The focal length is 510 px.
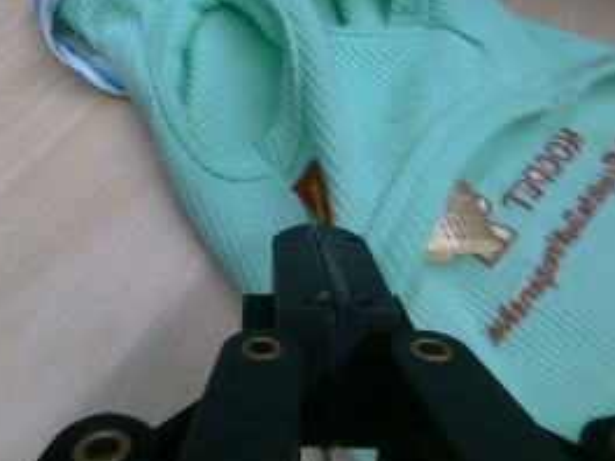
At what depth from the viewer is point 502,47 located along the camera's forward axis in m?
0.185

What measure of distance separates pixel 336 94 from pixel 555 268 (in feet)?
0.288

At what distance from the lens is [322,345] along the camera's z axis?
0.263 ft

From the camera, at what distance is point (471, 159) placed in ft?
0.514

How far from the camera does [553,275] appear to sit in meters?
0.163

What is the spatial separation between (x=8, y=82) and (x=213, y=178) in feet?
0.267

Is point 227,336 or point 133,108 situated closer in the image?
point 227,336

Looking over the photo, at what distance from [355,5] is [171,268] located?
113 millimetres

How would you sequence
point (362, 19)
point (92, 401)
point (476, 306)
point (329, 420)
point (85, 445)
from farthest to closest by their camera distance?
point (362, 19) > point (476, 306) > point (92, 401) > point (329, 420) > point (85, 445)

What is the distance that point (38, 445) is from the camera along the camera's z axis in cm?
12.3

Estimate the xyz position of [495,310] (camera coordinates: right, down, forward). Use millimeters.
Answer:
(56, 24, 155)

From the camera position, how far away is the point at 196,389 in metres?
0.134

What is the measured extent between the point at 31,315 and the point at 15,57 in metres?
0.095

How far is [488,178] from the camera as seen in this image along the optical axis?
0.171m

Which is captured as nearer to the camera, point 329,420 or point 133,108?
point 329,420

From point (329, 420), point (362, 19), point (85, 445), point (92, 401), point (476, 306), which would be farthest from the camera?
point (362, 19)

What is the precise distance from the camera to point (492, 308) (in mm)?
155

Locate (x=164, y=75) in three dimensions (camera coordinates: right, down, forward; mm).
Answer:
(-45, -49, 157)

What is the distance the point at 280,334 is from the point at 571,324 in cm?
11.8

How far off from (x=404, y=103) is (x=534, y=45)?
0.062 meters

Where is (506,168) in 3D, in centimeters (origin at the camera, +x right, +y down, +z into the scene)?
(6.6, -2.1, 17.4)

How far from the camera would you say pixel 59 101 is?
16.5 cm

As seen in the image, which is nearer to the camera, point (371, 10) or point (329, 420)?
point (329, 420)
